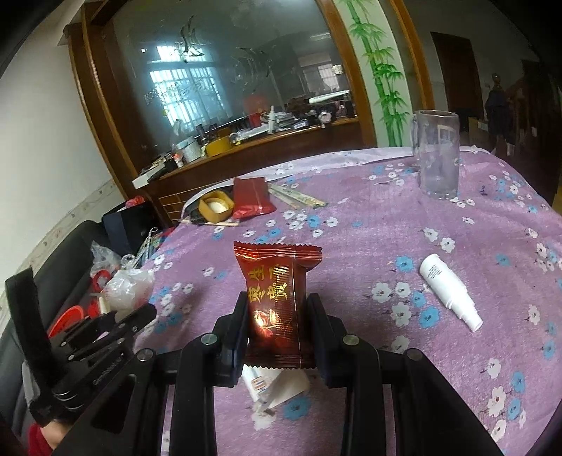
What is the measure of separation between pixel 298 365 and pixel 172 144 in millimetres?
1270

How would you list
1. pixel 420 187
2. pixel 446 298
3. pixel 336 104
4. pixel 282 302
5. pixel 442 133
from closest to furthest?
pixel 282 302 → pixel 446 298 → pixel 442 133 → pixel 420 187 → pixel 336 104

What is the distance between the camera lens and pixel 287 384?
165 mm

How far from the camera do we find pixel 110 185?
1.259m

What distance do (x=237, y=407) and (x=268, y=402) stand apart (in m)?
0.031

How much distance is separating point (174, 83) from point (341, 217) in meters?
1.098

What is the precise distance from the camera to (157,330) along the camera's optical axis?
0.261 m

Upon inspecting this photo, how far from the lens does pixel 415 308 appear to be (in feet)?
0.598

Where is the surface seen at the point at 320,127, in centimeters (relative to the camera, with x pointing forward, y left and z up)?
(62.0, -14.2, 37.6)

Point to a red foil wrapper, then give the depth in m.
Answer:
[278,281], 0.107 m

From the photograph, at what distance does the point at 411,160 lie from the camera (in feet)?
1.396

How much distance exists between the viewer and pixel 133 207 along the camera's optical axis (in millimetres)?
1021

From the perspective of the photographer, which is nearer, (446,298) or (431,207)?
(446,298)

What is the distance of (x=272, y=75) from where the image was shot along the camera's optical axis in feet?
2.259

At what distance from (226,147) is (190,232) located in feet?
1.542

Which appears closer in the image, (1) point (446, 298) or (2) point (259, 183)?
(1) point (446, 298)

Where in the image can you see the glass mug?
(436, 154)

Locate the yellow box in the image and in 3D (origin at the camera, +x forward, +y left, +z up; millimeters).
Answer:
(216,207), at (453, 132, 76)

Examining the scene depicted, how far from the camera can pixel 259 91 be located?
74.5 cm

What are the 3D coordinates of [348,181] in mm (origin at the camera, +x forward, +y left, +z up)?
(435, -155, 132)
